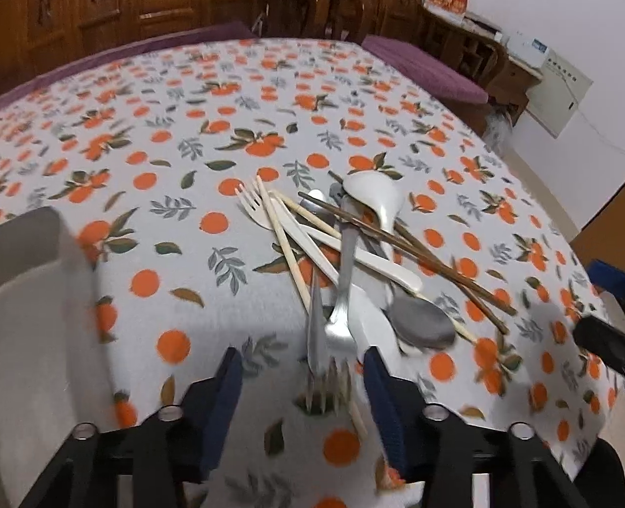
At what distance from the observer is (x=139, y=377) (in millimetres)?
146

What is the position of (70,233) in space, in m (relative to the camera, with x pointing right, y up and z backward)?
(-0.147, 0.016, -0.143)

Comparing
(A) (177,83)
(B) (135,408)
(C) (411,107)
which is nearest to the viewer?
(B) (135,408)

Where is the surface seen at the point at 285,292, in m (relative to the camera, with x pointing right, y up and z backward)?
(-0.018, -0.025, -0.197)

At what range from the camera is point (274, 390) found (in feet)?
0.521

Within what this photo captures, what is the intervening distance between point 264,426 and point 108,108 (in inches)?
15.78

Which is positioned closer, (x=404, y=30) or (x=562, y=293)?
(x=562, y=293)

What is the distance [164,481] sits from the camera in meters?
0.045

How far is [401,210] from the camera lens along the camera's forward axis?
0.868ft

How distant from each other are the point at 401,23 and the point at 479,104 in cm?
60.8

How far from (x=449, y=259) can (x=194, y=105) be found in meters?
0.320

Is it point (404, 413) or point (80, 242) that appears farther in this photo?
point (80, 242)

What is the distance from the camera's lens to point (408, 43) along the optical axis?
3.841ft

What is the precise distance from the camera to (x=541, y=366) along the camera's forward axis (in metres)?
0.199

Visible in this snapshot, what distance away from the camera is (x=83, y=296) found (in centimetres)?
14.5

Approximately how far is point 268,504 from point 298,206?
0.206 m

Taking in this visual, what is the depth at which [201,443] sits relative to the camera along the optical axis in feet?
0.202

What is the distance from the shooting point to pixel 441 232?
260 mm

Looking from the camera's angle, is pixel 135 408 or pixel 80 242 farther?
pixel 80 242

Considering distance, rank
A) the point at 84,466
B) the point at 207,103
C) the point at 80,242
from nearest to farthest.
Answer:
the point at 84,466 → the point at 80,242 → the point at 207,103

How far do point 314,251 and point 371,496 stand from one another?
16.1 centimetres

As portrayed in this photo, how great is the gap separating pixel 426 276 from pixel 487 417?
0.119 metres

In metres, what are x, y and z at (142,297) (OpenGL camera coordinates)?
(-0.110, -0.027, -0.174)
